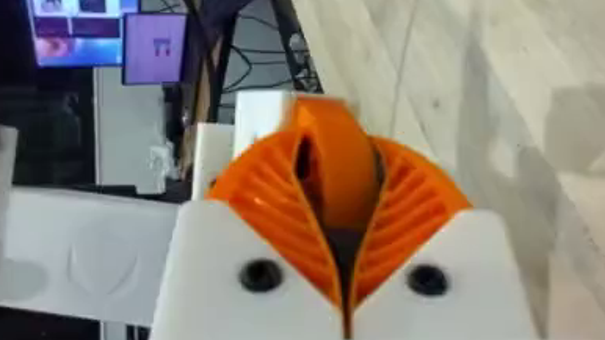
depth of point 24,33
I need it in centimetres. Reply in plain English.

Its depth is about 223.0 centimeters.

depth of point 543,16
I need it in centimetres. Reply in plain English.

Its depth is about 30.3 centimeters.

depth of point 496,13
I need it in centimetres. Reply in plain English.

Its depth is about 34.0 centimeters.

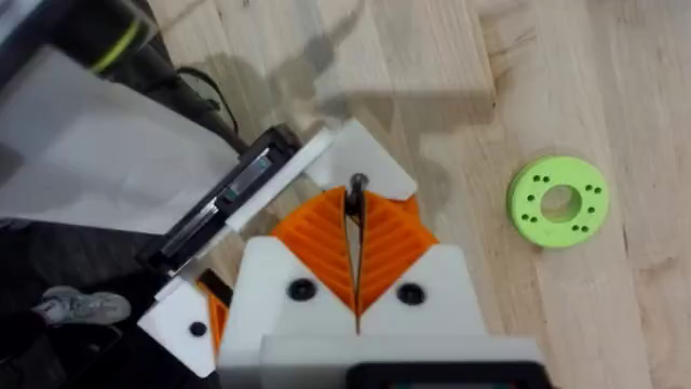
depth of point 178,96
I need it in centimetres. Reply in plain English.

Its depth is about 20.8 centimeters.

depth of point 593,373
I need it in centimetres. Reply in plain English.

Its depth is about 42.8 centimeters.

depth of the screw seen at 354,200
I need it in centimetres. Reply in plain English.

Its depth is about 18.8 centimeters.

